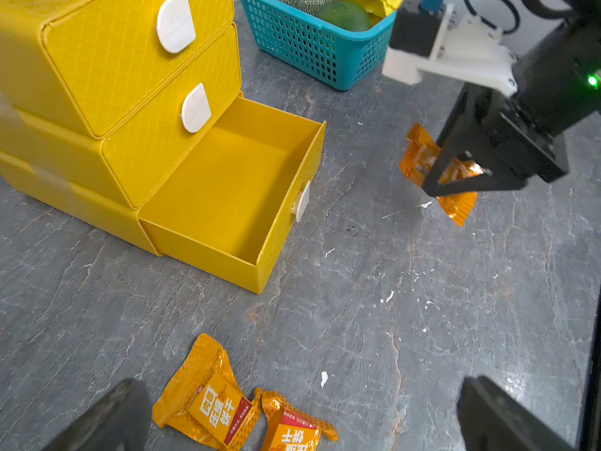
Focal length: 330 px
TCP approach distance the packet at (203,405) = 101 mm
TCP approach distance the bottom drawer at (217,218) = 262 mm
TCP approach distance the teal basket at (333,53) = 436 mm
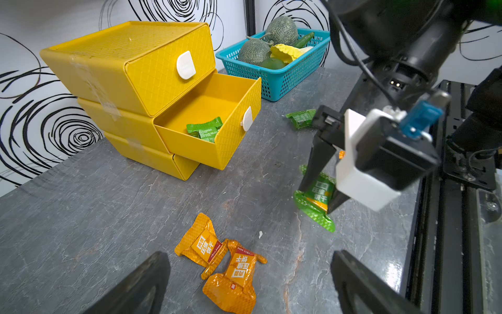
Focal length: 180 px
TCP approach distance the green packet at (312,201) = 106 mm
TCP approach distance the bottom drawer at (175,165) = 229 mm
